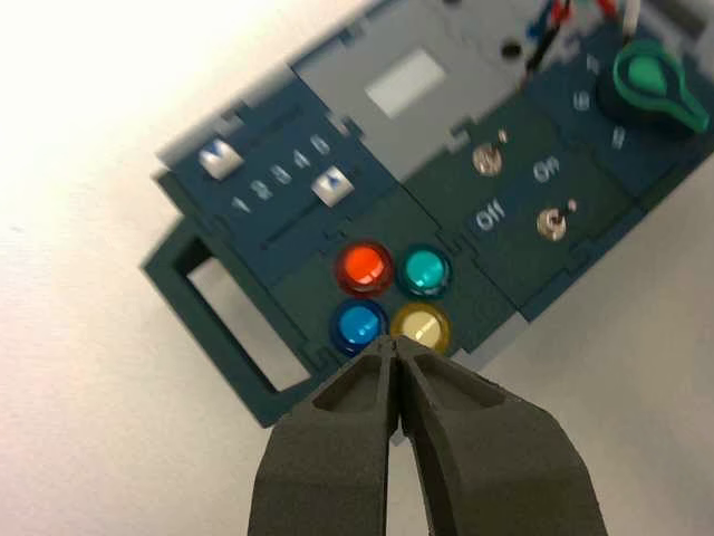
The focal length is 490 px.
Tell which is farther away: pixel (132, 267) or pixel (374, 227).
Pixel (132, 267) is deeper.
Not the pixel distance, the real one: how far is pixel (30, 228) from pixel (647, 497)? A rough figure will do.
Just about 489 mm.
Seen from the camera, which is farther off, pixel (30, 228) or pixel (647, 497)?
Pixel (30, 228) is the more distant one.
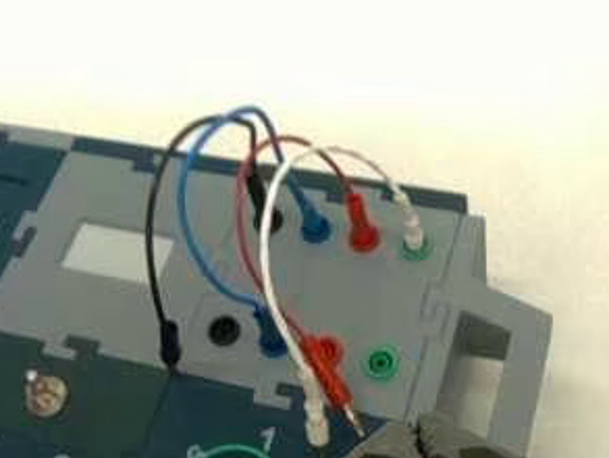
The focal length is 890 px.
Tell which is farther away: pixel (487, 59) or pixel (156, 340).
Pixel (487, 59) is deeper.
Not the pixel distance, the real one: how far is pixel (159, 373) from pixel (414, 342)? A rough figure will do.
Just about 106 mm.
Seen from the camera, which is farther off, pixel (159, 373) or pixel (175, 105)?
Pixel (175, 105) is the more distant one.
